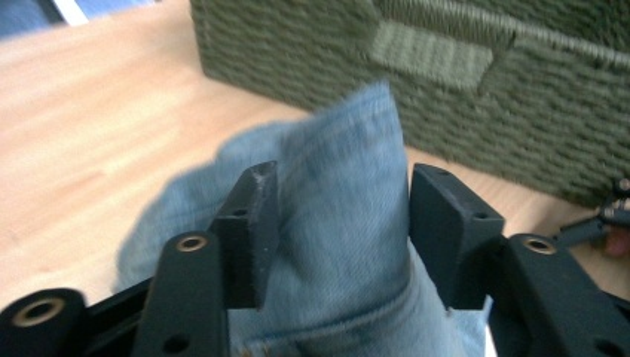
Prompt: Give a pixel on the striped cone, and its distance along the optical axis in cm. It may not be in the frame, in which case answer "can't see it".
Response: can't see it

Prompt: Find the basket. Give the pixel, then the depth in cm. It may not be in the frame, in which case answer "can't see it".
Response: [446, 112], 24.9 cm

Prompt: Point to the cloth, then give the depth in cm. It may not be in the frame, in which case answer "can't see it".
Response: [349, 185], 9.9 cm

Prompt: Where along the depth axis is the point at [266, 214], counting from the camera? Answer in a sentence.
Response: Measured from the camera, the point at [266, 214] is 8.8 cm away.

